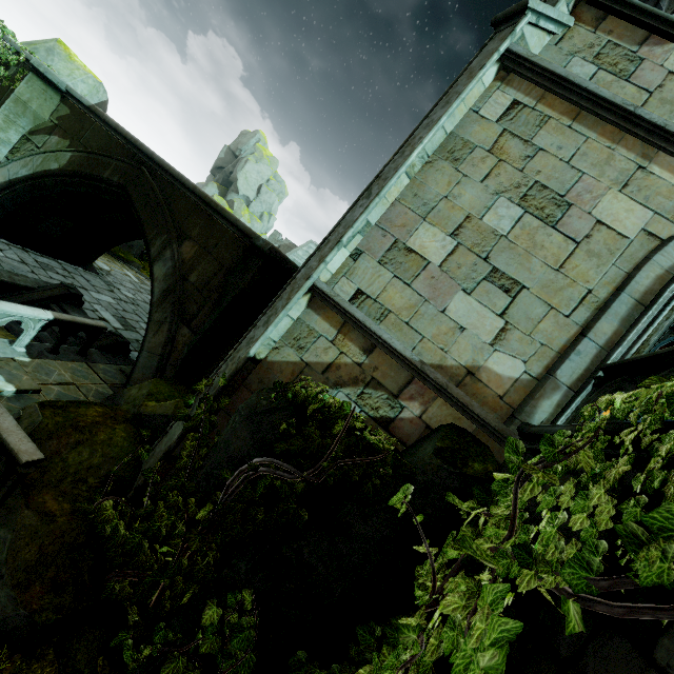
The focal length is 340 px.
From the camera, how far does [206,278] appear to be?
27.1 ft

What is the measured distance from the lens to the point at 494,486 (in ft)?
9.23

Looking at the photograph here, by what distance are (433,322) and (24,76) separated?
14350 mm

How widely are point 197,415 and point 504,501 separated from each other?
3736 mm

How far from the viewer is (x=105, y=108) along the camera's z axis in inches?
683

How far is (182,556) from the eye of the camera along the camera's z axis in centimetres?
400

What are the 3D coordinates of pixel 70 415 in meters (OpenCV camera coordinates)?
(-3.99, 1.17, 5.03)

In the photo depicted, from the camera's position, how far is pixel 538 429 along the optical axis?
12.5 ft

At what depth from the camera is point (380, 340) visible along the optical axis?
4801mm

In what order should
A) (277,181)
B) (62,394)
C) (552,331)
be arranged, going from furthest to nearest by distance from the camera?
(277,181) > (62,394) > (552,331)

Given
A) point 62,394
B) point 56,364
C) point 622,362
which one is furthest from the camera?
point 56,364

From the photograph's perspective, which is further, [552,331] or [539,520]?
[552,331]

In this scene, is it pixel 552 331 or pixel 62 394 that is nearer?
pixel 552 331

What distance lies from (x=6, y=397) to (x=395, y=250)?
6841 mm

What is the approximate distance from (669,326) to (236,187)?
161 ft

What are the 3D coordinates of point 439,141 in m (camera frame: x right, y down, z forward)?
(1.56, -2.96, 5.11)

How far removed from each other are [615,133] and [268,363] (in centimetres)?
594

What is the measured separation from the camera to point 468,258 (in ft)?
15.8

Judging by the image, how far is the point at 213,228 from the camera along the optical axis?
8.41 meters

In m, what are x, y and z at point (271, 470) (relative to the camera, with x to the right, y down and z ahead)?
(-0.76, 1.54, 3.90)

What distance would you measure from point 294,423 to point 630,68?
7.05m

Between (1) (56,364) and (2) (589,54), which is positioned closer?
(2) (589,54)

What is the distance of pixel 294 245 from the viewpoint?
48312 millimetres
